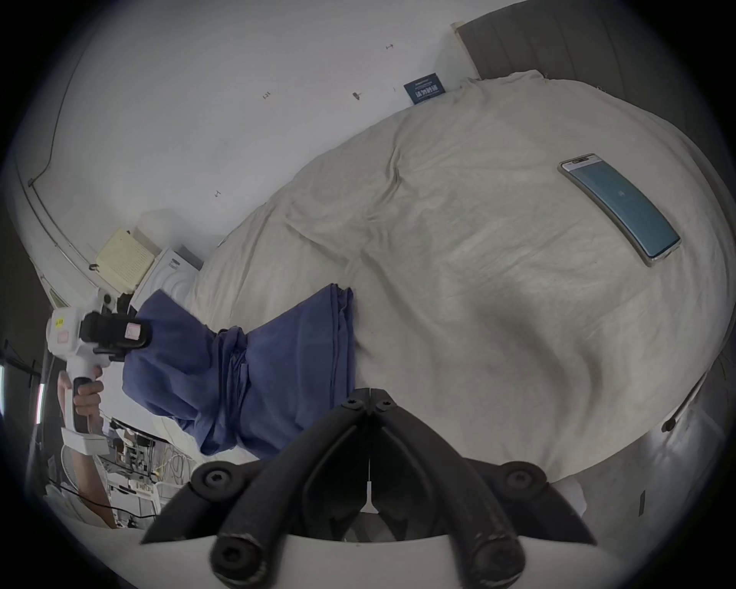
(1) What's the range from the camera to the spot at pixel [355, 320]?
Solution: 21.8cm
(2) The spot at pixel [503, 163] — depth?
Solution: 22.0cm
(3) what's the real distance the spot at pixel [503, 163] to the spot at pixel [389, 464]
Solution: 33.5cm
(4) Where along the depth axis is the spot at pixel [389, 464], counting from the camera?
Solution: 6.9cm
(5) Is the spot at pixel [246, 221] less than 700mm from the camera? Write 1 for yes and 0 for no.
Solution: 0
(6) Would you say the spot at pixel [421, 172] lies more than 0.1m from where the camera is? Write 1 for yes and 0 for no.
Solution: 1
